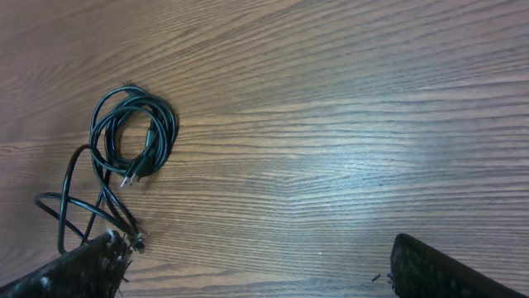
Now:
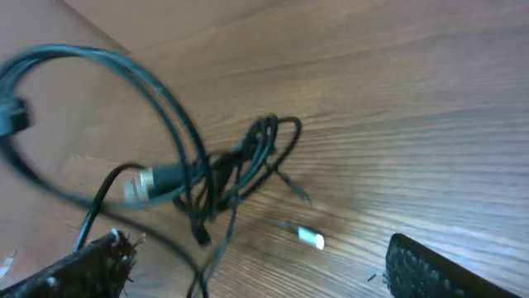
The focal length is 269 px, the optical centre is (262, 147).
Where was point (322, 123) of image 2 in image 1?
[190, 41]
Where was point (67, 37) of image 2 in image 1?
out of view
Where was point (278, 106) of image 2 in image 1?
[143, 34]
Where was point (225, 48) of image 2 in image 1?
out of view
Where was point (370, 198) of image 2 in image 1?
[244, 99]
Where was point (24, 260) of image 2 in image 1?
out of view
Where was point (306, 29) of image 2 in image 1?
out of view
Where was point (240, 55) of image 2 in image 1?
out of view
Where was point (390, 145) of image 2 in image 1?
[253, 45]
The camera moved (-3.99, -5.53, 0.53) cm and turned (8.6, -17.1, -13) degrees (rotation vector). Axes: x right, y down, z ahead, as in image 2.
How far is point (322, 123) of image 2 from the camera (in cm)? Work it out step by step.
Same point in image 1: (190, 41)
Lens distortion: small
Corrected for the turn = (190, 41) rotated by (-8.6, 17.1, 13) degrees = (292, 83)
Shift in y = 83 - 123 = -40 px
Pixels from centre = 83 - 147 = -64 px
Depth = (focal length × move down - pixels from centre × move ahead) / shift = (269 × (-5.53) - (-64) × 0.53) / (-40) = (-1487.57 - (-33.92)) / (-40) = -1453.65 / (-40) = 36.3 cm
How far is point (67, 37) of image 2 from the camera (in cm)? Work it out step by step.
Same point in image 1: out of view, so can't triangulate
Depth ≈ 81.1 cm
